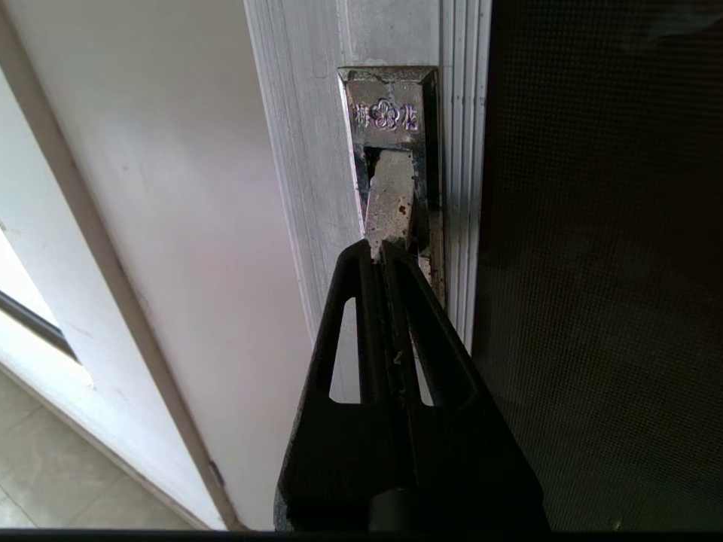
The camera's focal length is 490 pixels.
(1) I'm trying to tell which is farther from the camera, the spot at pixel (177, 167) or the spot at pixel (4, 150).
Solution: the spot at pixel (4, 150)
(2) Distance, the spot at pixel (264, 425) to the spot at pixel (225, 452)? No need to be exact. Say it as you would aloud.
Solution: twenty-seven centimetres
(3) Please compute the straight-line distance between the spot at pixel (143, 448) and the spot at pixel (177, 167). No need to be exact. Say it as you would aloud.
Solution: one hundred five centimetres
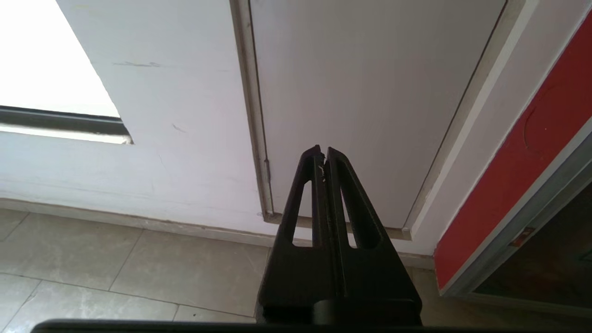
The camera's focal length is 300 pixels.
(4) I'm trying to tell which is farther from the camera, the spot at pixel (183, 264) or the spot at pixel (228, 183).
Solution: the spot at pixel (183, 264)
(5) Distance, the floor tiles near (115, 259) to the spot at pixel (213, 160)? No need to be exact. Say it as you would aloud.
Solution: sixty-eight centimetres
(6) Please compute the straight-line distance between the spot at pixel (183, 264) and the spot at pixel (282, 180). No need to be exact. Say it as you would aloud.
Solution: fifty-seven centimetres
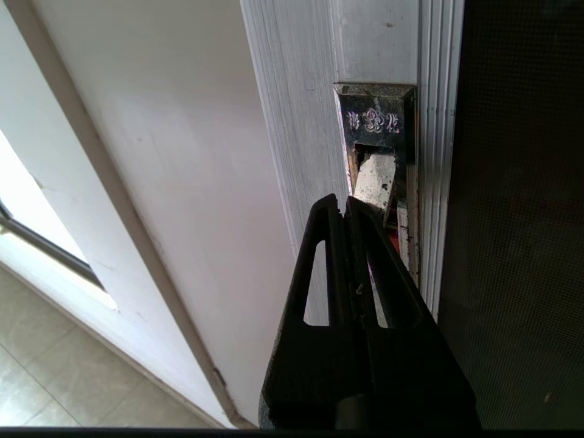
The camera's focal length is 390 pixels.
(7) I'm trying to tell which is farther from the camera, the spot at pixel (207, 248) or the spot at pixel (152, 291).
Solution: the spot at pixel (152, 291)
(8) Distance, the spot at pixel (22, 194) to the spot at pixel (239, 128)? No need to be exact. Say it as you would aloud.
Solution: one hundred forty centimetres
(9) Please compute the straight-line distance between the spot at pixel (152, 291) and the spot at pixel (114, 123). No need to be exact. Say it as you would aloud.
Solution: forty-five centimetres
